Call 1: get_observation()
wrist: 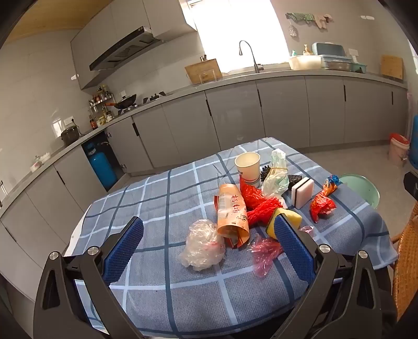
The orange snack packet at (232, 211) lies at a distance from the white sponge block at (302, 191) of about 16.2 centimeters.
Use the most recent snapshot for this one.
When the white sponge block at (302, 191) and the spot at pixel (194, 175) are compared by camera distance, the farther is the spot at pixel (194, 175).
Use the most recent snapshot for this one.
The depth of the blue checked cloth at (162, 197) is 51.5 centimeters.
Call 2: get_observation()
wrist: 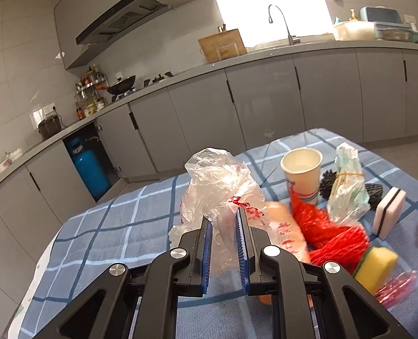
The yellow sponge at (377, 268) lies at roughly 11.3 centimeters from the camera.
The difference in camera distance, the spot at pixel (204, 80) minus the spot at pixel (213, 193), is 106.2 centimeters.
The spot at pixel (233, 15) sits 133.9 centimeters from the camera.
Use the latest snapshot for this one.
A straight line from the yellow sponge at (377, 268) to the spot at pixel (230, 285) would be 18.1 centimeters long.
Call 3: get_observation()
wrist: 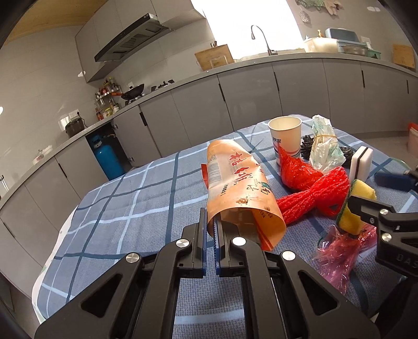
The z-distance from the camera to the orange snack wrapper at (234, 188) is 12.8 centimeters.
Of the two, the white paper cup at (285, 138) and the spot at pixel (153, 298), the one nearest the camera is the spot at pixel (153, 298).
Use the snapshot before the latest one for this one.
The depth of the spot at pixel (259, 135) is 129.7 centimeters.
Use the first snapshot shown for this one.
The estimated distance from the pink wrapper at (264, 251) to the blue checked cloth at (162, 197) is 36.9 centimeters.
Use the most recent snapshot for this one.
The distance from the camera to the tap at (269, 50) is 114.7 centimeters.
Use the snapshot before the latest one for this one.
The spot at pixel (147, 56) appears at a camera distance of 174.4 centimeters.
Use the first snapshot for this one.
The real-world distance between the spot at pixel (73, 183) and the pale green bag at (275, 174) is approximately 167.0 centimeters.
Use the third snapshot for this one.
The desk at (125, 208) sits 34.4 centimeters from the camera.
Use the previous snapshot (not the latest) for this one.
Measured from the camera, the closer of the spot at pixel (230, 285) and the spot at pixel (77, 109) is the spot at pixel (230, 285).
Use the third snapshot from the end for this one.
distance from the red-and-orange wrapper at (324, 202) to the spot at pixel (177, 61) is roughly 198.7 centimeters
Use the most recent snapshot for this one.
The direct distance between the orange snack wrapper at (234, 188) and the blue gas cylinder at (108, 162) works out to 186.7 centimeters.
